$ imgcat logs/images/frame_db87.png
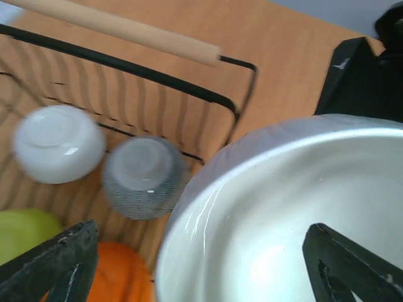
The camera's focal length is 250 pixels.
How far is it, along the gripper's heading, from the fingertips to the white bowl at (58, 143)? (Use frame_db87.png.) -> around 0.195 meters
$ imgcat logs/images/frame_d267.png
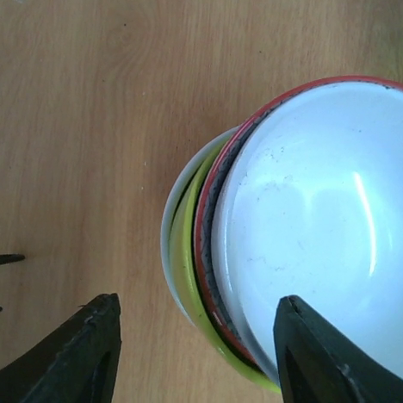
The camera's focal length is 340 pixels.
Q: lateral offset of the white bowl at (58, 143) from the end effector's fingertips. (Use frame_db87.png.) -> left 0.174 meters
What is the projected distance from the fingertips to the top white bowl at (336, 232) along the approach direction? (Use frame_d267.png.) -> around 0.055 meters
